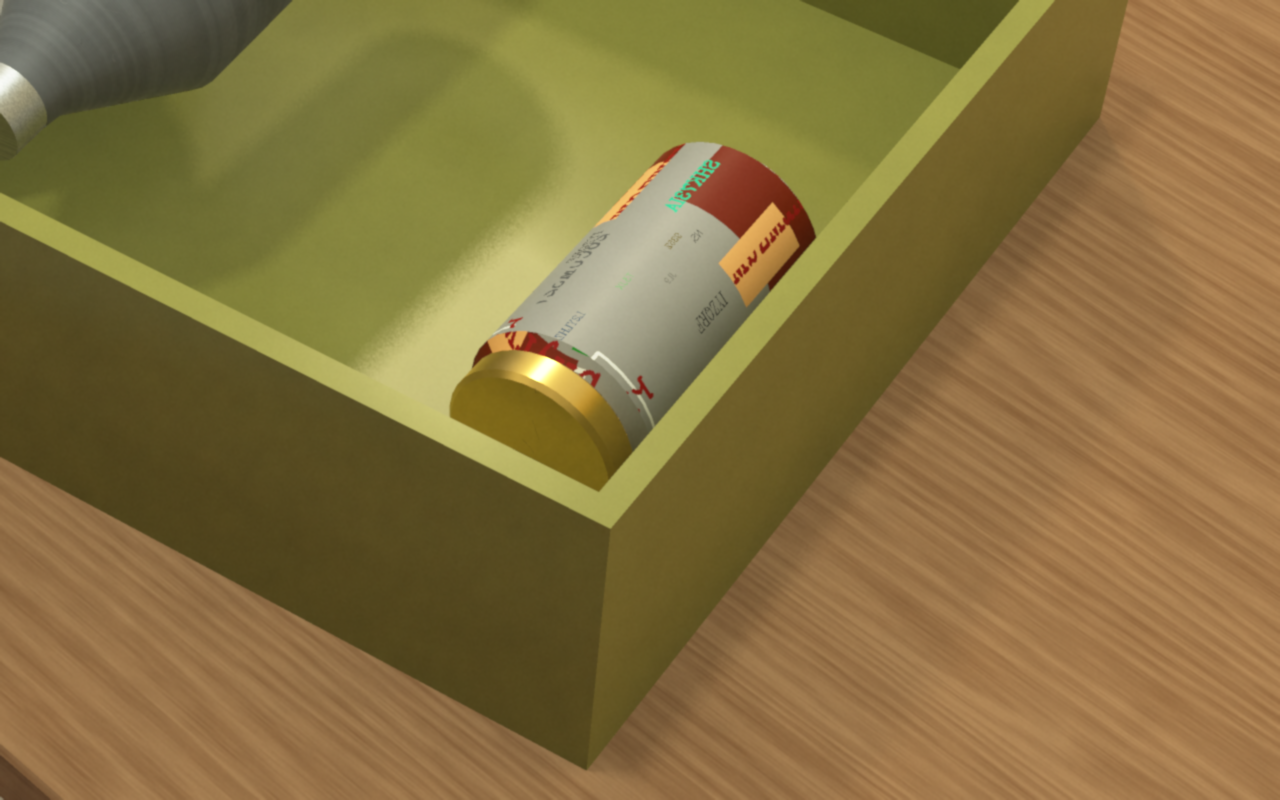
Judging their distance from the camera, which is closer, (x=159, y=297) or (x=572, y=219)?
(x=159, y=297)

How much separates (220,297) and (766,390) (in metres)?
0.244

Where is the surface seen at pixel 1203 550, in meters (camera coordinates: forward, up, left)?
(1.061, -0.054, -0.200)

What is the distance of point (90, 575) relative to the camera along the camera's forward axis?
101.7 centimetres

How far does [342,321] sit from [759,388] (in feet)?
0.683

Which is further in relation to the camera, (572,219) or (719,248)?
(572,219)

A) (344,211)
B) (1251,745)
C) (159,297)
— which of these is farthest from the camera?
(344,211)

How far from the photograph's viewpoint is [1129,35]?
4.137 ft

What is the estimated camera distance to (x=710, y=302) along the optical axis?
1.035m

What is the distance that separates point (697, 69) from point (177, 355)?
33.9 cm

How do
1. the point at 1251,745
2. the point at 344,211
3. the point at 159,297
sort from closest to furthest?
the point at 159,297 < the point at 1251,745 < the point at 344,211

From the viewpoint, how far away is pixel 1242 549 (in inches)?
41.85

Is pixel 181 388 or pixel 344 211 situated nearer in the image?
pixel 181 388

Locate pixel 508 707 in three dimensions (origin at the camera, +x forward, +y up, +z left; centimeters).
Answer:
(97.6, -10.1, 4.3)

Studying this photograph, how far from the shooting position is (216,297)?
1.109 metres

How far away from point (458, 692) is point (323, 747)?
0.048 meters

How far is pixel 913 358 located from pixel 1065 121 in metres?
0.127

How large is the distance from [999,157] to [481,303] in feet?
0.657

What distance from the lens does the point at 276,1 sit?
1050mm

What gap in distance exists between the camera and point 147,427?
989 mm

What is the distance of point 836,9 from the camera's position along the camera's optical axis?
4.096 feet

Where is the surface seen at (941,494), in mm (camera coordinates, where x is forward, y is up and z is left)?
(1071, -34, -108)

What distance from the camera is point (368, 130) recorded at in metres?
1.180
